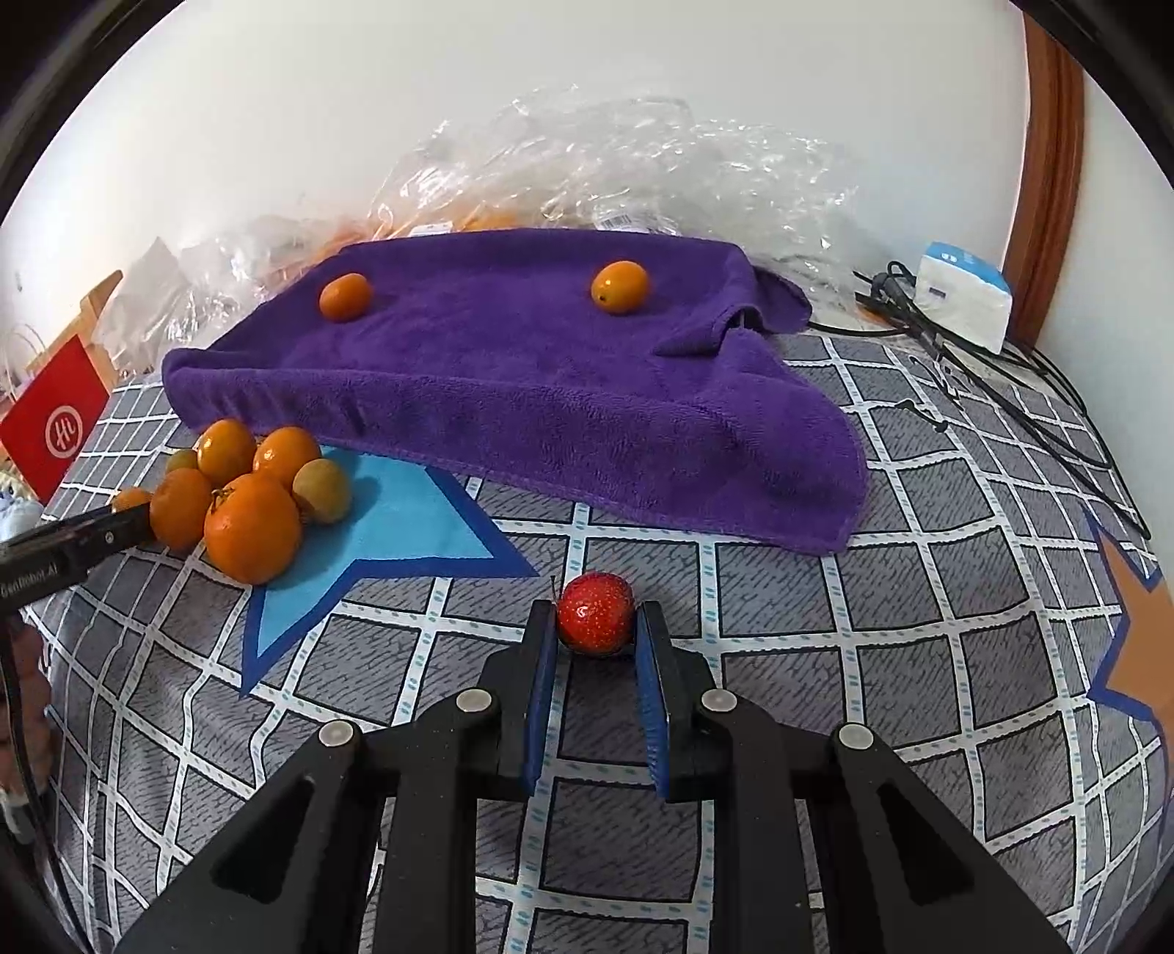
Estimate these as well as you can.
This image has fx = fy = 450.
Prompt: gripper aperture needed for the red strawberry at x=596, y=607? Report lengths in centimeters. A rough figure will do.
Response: Approximately 2 cm

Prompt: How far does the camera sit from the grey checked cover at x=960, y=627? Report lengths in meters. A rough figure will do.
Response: Approximately 0.11 m

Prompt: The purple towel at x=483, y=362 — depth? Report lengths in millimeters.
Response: Approximately 218 mm

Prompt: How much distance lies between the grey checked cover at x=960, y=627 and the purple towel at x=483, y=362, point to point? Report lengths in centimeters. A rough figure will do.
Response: Approximately 24 cm

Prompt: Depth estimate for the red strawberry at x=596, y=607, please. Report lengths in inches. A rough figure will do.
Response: Approximately 4 in

